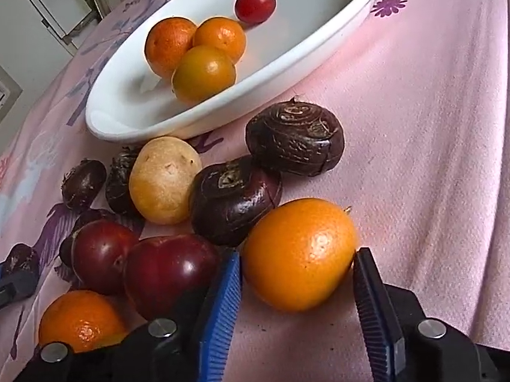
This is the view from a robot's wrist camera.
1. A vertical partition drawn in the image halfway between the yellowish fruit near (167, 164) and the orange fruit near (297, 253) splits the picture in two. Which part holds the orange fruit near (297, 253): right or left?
right
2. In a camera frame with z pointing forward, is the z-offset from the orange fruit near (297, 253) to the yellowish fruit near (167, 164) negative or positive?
positive
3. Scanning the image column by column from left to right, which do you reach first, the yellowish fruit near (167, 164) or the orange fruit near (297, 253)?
the yellowish fruit
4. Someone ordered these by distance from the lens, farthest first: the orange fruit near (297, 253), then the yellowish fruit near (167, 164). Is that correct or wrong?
wrong
